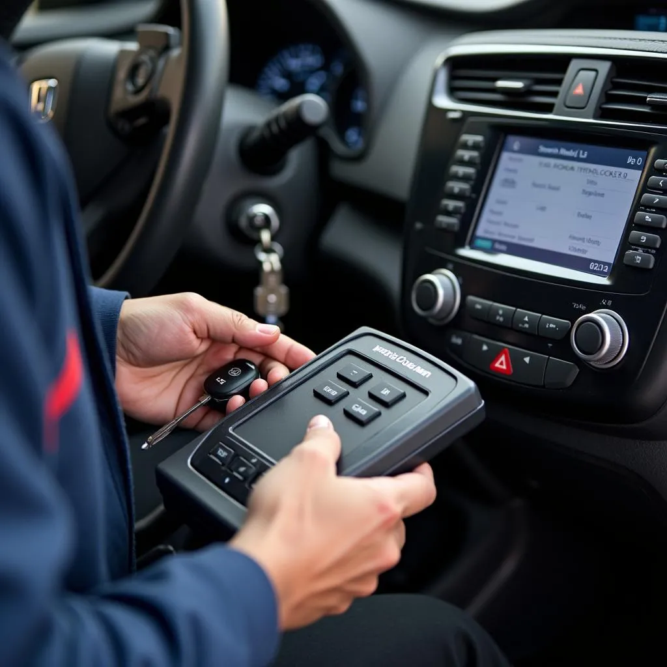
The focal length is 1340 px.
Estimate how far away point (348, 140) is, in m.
1.302
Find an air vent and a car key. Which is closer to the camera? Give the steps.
Air vent: pixel (509, 81), depth ≈ 98.1 cm
Car key: pixel (215, 393), depth ≈ 88.0 cm
Depths: 88.0 < 98.1
Answer: car key
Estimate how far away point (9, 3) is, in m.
0.735
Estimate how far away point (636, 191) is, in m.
0.883
